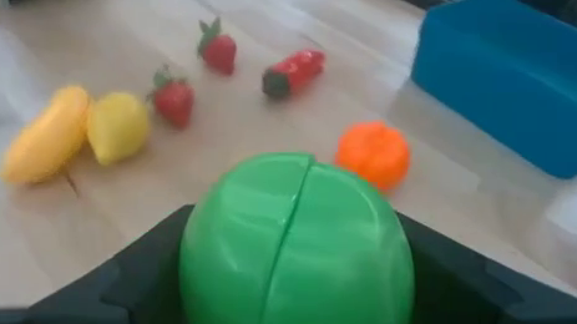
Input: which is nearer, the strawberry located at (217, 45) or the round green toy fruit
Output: The round green toy fruit
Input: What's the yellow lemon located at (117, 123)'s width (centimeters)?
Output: 4.5 cm
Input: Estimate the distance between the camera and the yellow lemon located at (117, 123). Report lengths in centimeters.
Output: 28.4 cm
